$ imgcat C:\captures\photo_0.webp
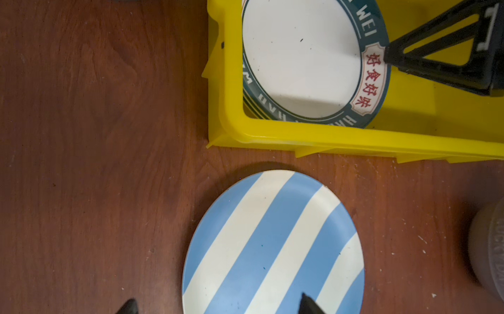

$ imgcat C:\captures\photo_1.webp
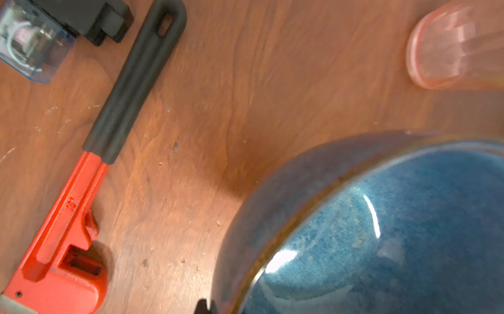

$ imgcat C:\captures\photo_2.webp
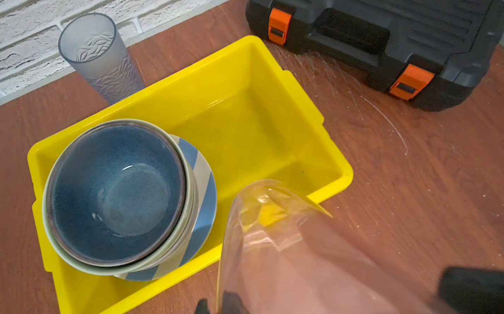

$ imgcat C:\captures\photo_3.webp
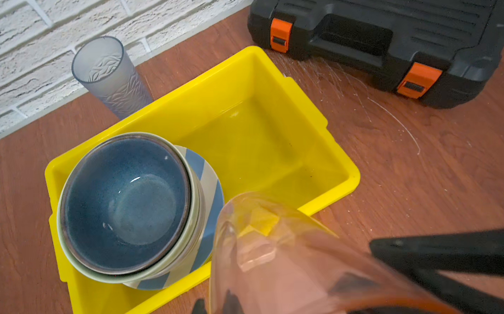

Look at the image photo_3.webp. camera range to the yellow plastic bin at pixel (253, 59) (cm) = 38.4
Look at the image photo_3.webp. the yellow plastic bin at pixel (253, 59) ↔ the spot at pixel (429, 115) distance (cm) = 29.6
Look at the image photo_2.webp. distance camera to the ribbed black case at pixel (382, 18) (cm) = 41.0
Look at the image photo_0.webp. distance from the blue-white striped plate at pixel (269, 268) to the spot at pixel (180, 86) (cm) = 19.6
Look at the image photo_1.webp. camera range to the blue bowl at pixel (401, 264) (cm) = 14.0
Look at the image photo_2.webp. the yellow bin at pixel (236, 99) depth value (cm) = 44.2
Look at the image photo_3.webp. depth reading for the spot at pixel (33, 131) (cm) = 45.8
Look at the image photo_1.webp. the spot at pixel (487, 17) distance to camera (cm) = 18.8
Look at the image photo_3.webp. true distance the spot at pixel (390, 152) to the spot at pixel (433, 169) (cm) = 6.2
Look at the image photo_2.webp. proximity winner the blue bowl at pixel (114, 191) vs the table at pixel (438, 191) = blue bowl
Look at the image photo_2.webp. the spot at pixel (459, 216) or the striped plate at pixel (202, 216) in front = striped plate at pixel (202, 216)
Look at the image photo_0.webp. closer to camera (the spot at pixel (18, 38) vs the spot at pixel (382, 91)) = spot at pixel (18, 38)
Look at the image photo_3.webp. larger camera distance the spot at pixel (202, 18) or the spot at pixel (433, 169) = spot at pixel (202, 18)
